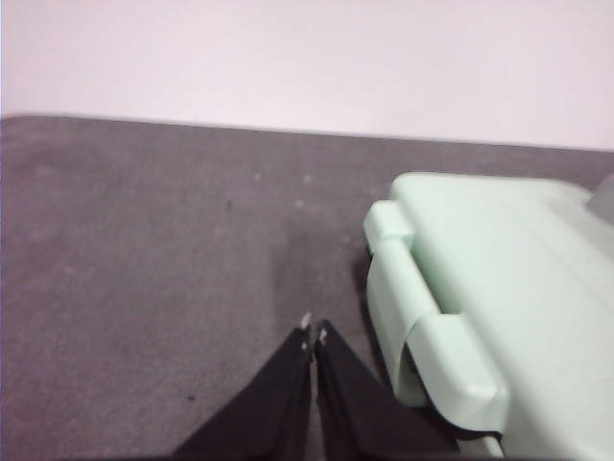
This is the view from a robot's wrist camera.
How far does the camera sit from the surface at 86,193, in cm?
44.6 centimeters.
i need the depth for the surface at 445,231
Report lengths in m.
0.270 meters.
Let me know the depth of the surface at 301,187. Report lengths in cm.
51.0 centimeters.
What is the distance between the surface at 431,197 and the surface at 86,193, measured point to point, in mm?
343 millimeters.
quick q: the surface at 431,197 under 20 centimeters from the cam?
Nope.
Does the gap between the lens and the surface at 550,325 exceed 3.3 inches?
Yep.
